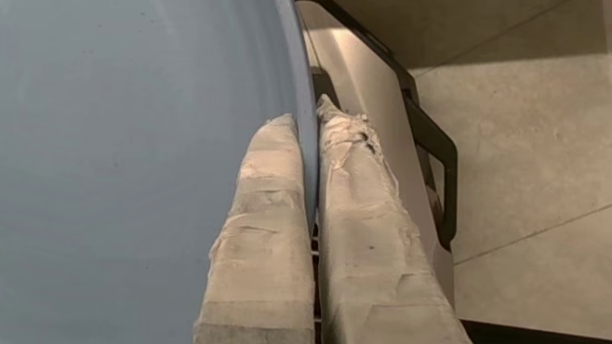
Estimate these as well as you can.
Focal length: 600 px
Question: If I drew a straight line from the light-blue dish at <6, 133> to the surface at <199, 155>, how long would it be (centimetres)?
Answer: 6.4 cm.

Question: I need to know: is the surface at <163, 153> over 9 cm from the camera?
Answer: Yes.

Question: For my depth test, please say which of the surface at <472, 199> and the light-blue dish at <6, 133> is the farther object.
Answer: The surface at <472, 199>.

